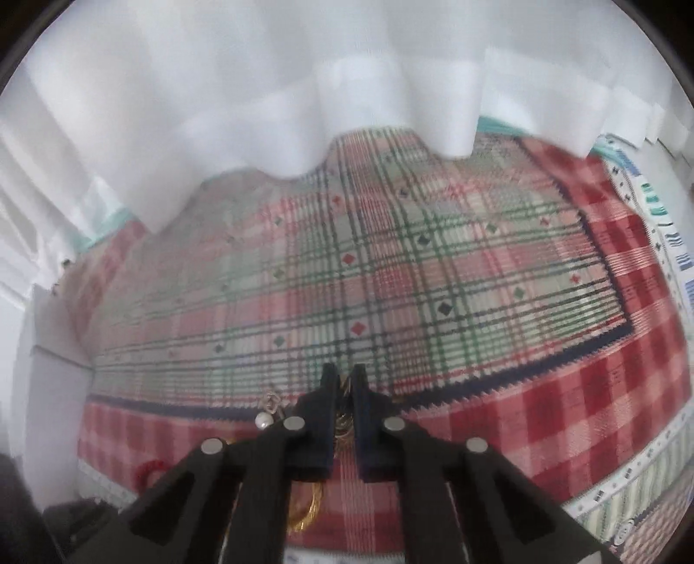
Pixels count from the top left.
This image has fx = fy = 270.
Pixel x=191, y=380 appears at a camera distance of 173 mm.
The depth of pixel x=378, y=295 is 163 mm.
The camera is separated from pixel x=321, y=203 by 208 mm.
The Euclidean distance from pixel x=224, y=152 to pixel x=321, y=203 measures 151 mm.
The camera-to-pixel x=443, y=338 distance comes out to 143 mm.
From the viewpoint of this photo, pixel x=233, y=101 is 179 mm away.
